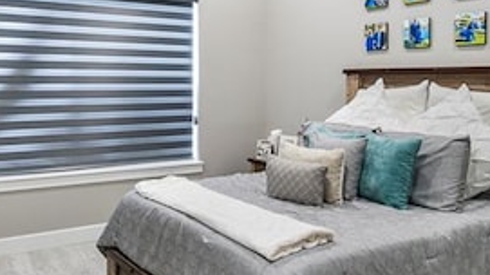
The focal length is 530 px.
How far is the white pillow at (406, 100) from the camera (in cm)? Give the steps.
Opposite edges: (383, 95), (429, 95)
Real size ≈ 30.5 cm
Apparent size = 429 - 383 = 46 px
Distance = focal length · real size / apparent size = 530 · 30.5 / 46 = 351.4 cm
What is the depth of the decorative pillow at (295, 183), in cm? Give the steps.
Opposite edges: (265, 180), (325, 180)
Real size ≈ 32.6 cm
Apparent size = 325 - 265 = 60 px
Distance = focal length · real size / apparent size = 530 · 32.6 / 60 = 288.0 cm
